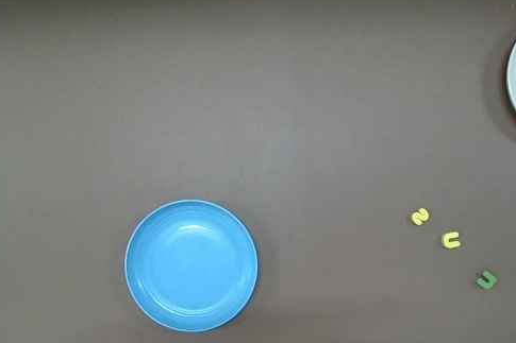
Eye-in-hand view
40 centimetres wide hole, the blue plate pass or not Yes.
Distance of the blue plate from the lens? Answer in centimetres. Roughly is fine. Use a full sentence. The blue plate is at a depth of 63 centimetres.
